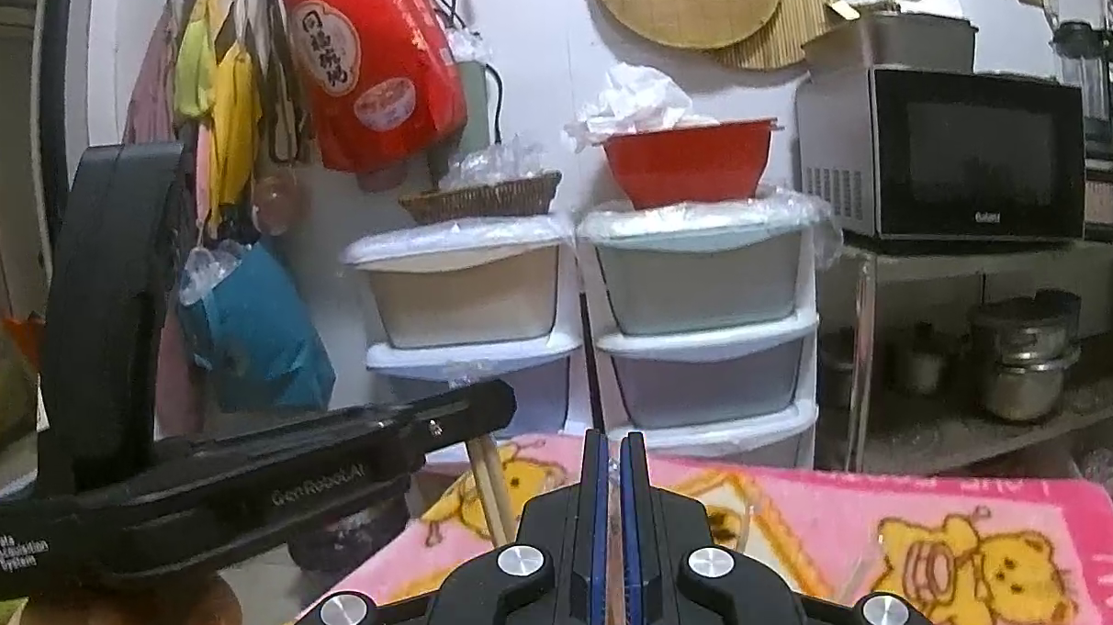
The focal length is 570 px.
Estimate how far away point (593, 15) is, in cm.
100.1
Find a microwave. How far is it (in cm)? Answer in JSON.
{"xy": [958, 153], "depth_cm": 70.5}
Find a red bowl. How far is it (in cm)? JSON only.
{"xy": [687, 162], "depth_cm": 78.1}
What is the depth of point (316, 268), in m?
1.08
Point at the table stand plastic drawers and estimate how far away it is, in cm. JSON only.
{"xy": [701, 332], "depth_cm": 81.1}
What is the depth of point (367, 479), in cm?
12.1
